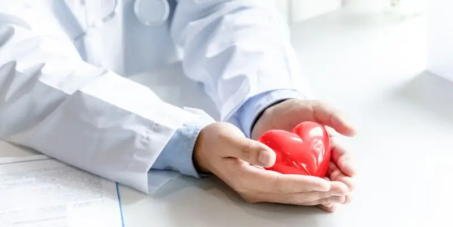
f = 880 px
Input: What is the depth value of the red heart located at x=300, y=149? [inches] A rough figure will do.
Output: About 39 in from the camera.
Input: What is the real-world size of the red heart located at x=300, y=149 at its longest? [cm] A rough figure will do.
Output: Estimated 8 cm.
